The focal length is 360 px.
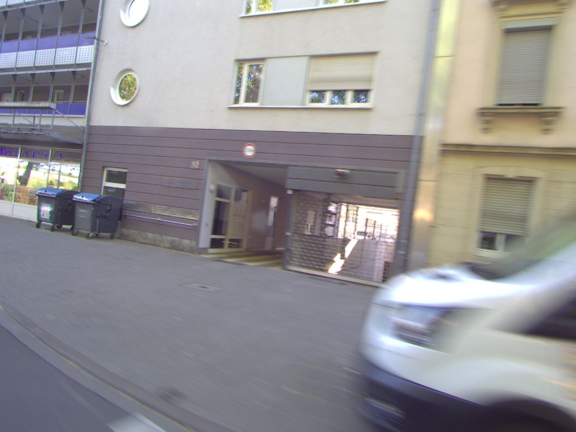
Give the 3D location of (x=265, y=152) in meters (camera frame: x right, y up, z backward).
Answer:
(-0.65, 1.80, -10.54)

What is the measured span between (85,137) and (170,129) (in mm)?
3884

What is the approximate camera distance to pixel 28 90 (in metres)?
18.5

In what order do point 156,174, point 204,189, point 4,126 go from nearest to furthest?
point 204,189, point 156,174, point 4,126

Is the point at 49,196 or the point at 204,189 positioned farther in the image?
the point at 49,196

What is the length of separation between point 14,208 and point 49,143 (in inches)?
132

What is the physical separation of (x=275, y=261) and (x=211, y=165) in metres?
3.72

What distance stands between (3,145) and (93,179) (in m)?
6.11

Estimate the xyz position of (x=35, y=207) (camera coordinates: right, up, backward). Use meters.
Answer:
(-10.31, 0.33, -14.94)

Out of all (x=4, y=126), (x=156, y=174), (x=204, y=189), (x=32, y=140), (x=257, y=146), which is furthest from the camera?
(x=32, y=140)

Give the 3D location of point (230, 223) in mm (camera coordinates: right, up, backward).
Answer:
(-2087, -266, -13097)

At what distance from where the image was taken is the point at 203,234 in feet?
37.9

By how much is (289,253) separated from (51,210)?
8589 millimetres

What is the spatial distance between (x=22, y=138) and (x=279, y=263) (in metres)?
11.0

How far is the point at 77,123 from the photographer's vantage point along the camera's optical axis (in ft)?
45.9

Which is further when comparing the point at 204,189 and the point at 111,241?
the point at 111,241

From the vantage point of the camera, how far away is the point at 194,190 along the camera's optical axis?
11542 mm

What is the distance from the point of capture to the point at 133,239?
12.5m

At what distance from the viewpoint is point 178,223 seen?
11.7 metres

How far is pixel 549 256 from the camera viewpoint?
2215 mm

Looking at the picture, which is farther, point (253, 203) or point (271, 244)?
point (271, 244)

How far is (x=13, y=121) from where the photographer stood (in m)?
15.7

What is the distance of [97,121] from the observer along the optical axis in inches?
535
